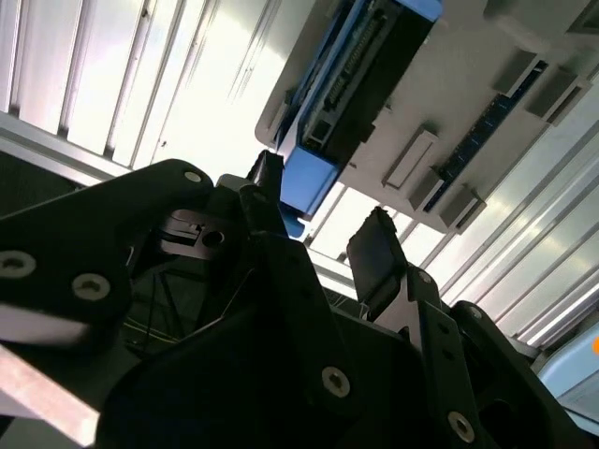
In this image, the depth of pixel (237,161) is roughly 327 millimetres.
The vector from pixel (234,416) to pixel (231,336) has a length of 16 millimetres.
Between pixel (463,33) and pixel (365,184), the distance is 135 millimetres.
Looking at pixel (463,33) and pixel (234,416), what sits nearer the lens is pixel (234,416).
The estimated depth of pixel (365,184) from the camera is 328 millimetres.
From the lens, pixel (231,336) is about 73 millimetres away.
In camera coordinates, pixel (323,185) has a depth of 163 millimetres.
